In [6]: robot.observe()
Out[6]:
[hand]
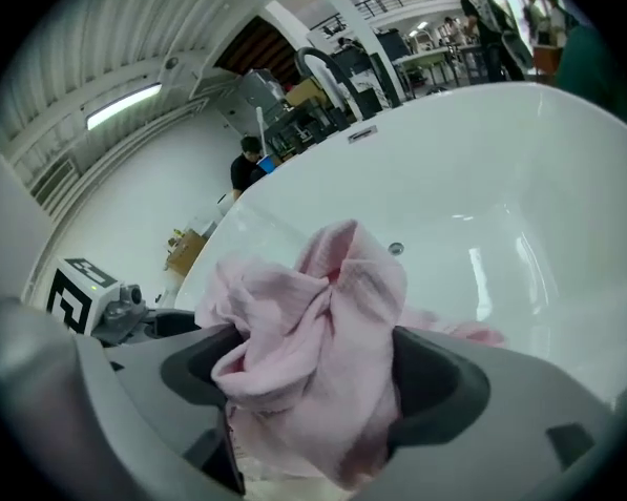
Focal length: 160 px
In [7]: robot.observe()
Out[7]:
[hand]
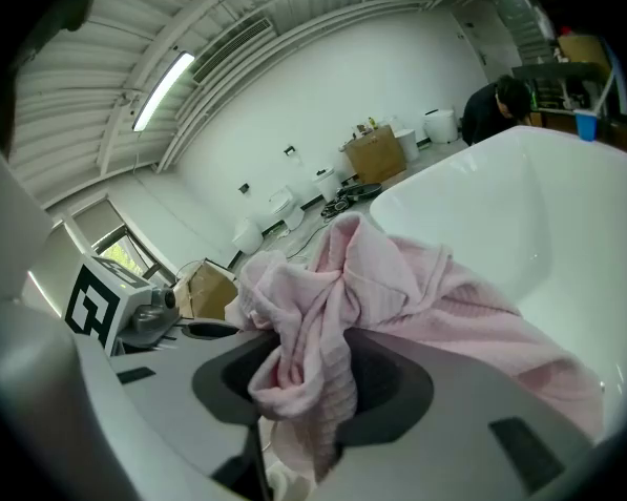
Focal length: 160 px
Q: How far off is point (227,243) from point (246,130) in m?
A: 2.251 metres
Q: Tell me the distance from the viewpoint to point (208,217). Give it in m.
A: 2.993 metres
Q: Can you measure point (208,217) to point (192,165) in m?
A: 1.137 metres
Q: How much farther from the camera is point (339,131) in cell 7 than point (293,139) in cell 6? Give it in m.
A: 1.649 metres
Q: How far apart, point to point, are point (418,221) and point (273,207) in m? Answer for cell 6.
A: 0.723 metres
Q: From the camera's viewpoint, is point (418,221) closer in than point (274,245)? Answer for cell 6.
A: yes
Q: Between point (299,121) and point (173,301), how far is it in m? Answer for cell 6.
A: 3.385 metres
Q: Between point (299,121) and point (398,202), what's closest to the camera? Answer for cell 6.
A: point (398,202)
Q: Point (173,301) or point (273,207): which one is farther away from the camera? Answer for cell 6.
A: point (173,301)
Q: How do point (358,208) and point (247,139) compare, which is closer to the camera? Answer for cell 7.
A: point (358,208)
